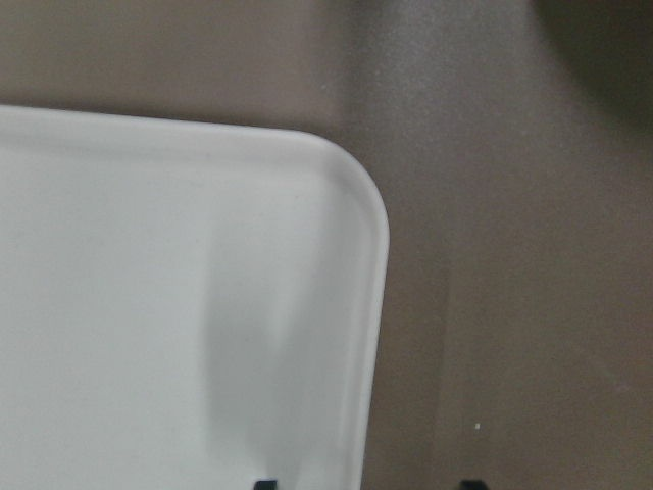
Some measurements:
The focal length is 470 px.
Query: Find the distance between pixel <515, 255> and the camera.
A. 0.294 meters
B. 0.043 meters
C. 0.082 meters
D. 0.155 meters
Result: D
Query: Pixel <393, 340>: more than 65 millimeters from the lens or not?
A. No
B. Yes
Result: B
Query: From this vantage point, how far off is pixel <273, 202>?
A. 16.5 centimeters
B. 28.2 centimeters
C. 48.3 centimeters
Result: A
